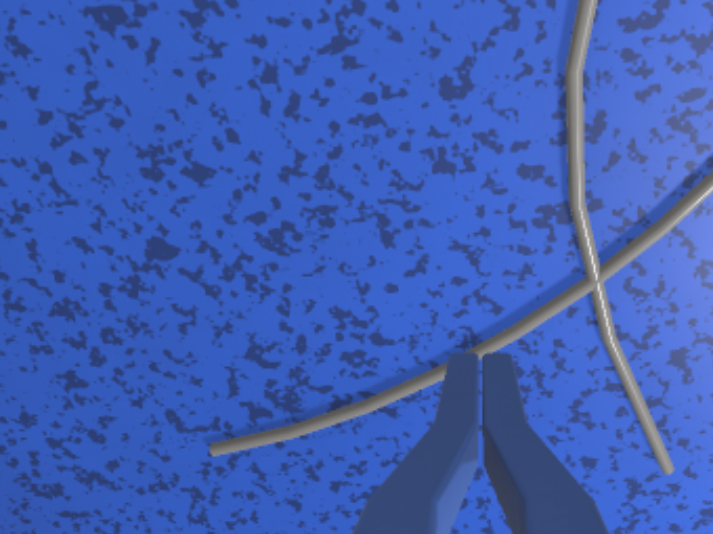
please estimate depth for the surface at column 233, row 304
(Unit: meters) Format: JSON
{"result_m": 0.277}

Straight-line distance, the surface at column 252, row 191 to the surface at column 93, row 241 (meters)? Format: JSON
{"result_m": 0.063}

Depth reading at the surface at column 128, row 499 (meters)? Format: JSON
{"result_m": 0.345}

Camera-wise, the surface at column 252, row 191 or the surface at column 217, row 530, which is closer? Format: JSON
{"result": "surface at column 252, row 191"}

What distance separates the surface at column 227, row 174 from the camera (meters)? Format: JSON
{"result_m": 0.247}

